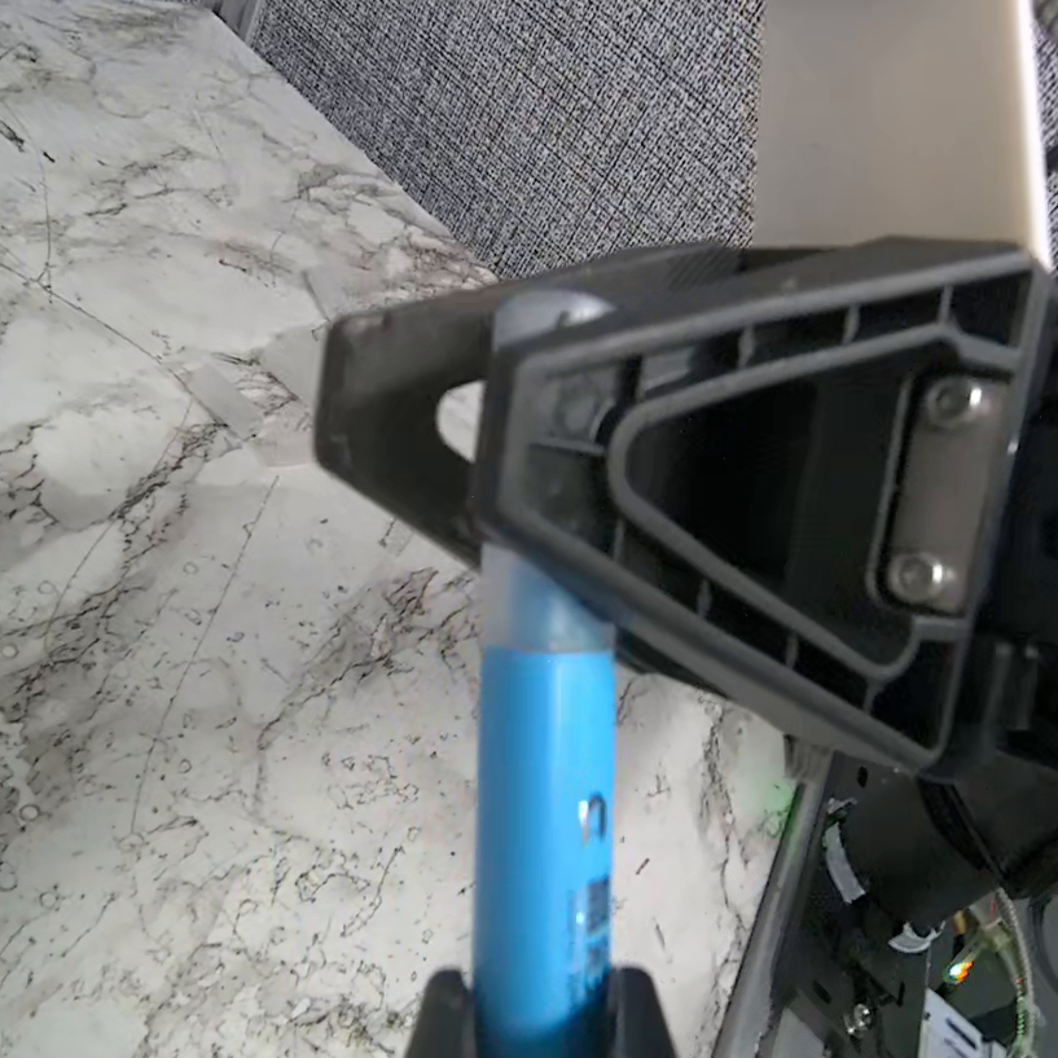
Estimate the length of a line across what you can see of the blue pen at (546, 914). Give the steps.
Real span ≈ 1.4 cm
Edge pixels: (475, 913), (609, 916)
Span in pixels = sqrt((609 - 475)^2 + (916 - 913)^2) = 134 px
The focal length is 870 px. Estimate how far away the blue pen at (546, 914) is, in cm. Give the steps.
Distance = focal length * real span / span in pixels = 870 * 1.4 / 134 = 9.1 cm
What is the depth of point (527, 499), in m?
0.077
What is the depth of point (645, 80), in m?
0.660
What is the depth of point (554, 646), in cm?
8.7
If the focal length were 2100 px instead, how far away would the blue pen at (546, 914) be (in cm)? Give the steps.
Distance = focal length * real span / span in pixels = 2100 * 1.4 / 134 = 21.9 cm
